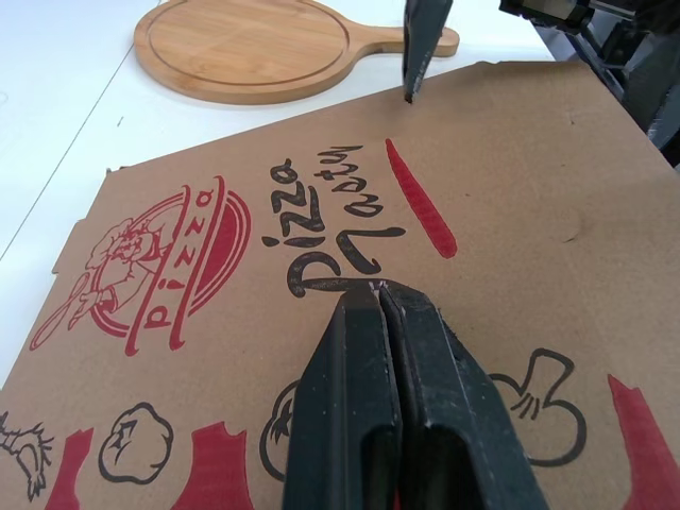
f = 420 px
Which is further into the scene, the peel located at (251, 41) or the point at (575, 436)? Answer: peel located at (251, 41)
